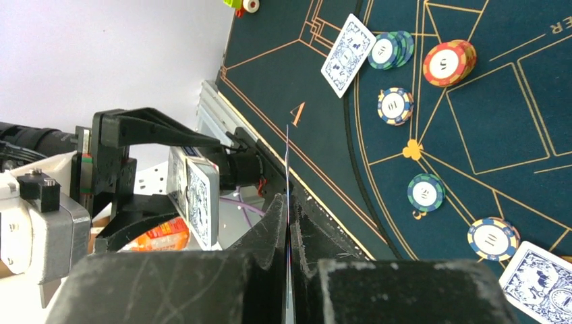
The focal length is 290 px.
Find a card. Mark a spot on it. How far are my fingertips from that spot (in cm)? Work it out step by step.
Where the fingertips would meet: pixel (287, 218), depth: about 14.8 cm
Card: pixel (354, 43), depth: about 36.9 cm
Ahead = object depth - fingertip depth = 36.9 - 14.8 = 22.1 cm
Right of the fingertips: about 8.2 cm
Down from the fingertips: about -18.1 cm
Straight-line distance = sqrt(ahead^2 + right^2 + down^2) = sqrt(22.1^2 + 8.2^2 + (-18.1)^2) = 29.7 cm
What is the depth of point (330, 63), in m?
0.412
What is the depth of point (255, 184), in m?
0.563
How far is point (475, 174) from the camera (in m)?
0.288
